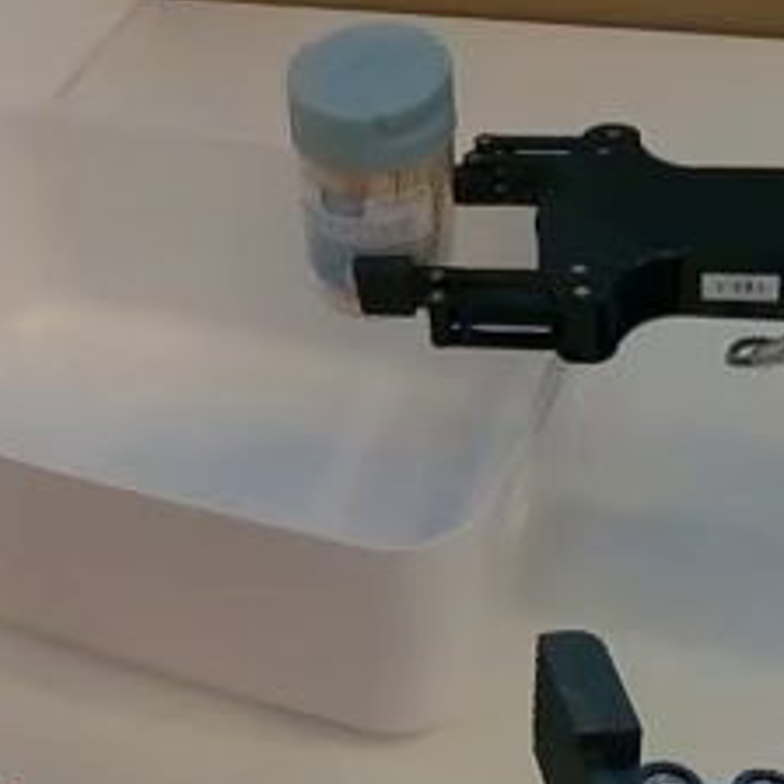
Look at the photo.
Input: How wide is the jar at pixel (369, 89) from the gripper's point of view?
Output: approximately 0.045 m
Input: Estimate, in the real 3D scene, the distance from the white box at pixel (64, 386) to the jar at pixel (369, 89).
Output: approximately 0.287 m
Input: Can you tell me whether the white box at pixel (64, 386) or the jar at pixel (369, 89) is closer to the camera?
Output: the jar
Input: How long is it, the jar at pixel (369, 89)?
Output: approximately 0.070 m
